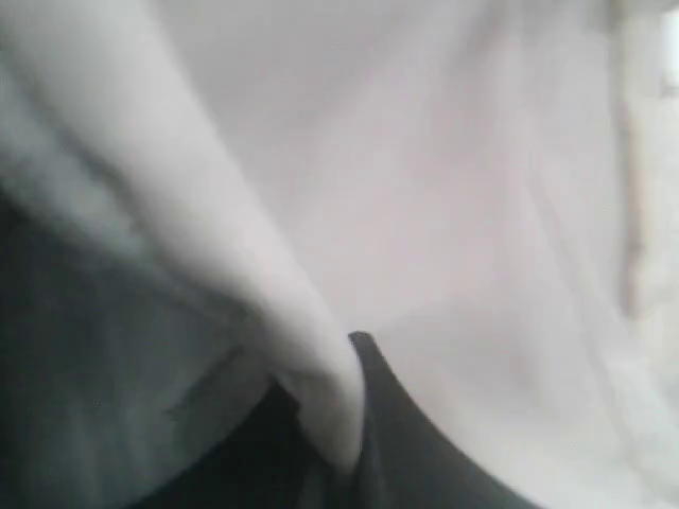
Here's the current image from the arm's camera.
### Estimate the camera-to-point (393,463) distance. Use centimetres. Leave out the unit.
6.9

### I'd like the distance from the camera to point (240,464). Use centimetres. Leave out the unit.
6.7

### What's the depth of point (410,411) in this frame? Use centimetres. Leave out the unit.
8.5

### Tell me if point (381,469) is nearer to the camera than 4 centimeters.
no

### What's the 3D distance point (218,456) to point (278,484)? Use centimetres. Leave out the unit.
1.1

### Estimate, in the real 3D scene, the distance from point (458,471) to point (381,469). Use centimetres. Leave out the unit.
1.0

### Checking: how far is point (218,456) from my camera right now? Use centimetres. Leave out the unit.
6.9

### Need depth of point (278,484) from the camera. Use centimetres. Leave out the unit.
6.2

